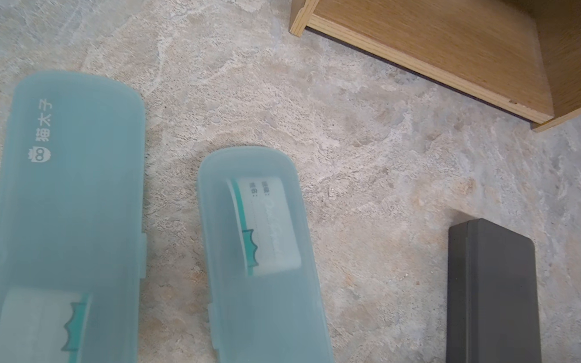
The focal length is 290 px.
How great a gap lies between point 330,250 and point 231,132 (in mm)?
113

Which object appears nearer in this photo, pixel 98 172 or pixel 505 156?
pixel 98 172

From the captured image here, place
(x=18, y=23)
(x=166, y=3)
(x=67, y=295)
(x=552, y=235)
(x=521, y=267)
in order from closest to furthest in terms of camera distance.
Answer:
(x=67, y=295) → (x=18, y=23) → (x=166, y=3) → (x=521, y=267) → (x=552, y=235)

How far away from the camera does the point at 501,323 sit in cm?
23.2

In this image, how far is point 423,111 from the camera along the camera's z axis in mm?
313

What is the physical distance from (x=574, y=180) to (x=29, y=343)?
52.3cm

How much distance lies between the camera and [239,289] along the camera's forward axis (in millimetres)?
169

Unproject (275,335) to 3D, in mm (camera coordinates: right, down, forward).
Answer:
(-10, 89, 170)

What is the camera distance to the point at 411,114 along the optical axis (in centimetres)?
30.5

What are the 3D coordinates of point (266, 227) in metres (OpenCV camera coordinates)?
(-0.017, 0.030, 0.191)

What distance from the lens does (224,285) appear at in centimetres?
16.6

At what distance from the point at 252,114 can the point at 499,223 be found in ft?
0.852

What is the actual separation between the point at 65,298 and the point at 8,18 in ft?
0.591

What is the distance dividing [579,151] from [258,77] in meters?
0.401

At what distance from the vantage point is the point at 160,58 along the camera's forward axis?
217 millimetres

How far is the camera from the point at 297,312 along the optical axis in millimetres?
181

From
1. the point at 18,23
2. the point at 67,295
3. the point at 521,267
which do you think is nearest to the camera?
the point at 67,295

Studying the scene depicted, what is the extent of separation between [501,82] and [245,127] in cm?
27.3

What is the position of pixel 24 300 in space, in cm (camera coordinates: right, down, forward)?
(-13.4, 5.5, 12.5)

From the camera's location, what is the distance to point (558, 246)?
33.1 centimetres

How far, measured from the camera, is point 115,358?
13.3 cm

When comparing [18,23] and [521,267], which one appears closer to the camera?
[18,23]

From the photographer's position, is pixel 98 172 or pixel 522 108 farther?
pixel 522 108
